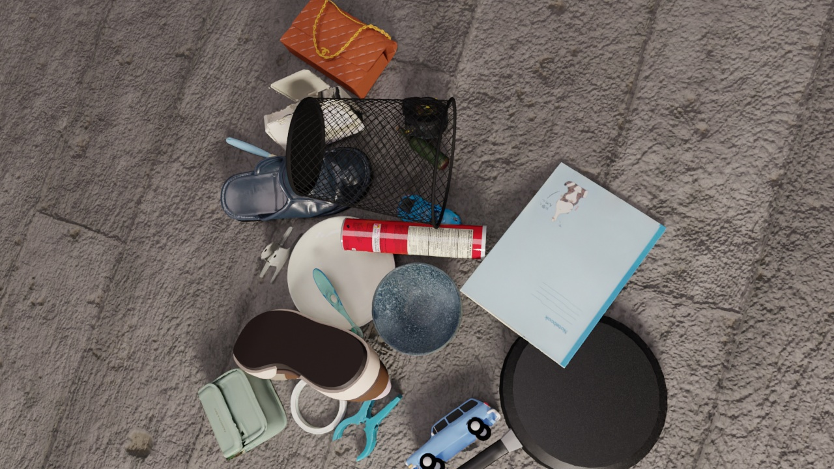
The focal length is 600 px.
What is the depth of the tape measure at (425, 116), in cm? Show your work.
Opposite edges: (403, 118), (447, 118)
Physical size parallel to the image plane ≈ 7.0 cm
Size in the image = 447 - 403 = 44 px
Depth = focal length × physical size / size in the image = 600 × 7.0 / 44 = 95.5 cm
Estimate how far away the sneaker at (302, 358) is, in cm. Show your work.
Opposite edges: (235, 341), (390, 384)
Physical size parallel to the image plane ≈ 24.9 cm
Size in the image = √((390 - 235)² + (384 - 341)²) = 161 px
Depth = focal length × physical size / size in the image = 600 × 24.9 / 161 = 92.8 cm
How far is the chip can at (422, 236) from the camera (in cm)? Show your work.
Opposite edges: (340, 235), (485, 244)
Physical size parallel to the image plane ≈ 21.9 cm
Size in the image = √((485 - 340)² + (244 - 235)²) = 145 px
Depth = focal length × physical size / size in the image = 600 × 21.9 / 145 = 90.6 cm
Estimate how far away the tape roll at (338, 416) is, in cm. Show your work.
Opposite edges: (290, 395), (342, 419)
Physical size parallel to the image plane ≈ 9.0 cm
Size in the image = √((342 - 290)² + (419 - 395)²) = 57 px
Depth = focal length × physical size / size in the image = 600 × 9.0 / 57 = 94.7 cm
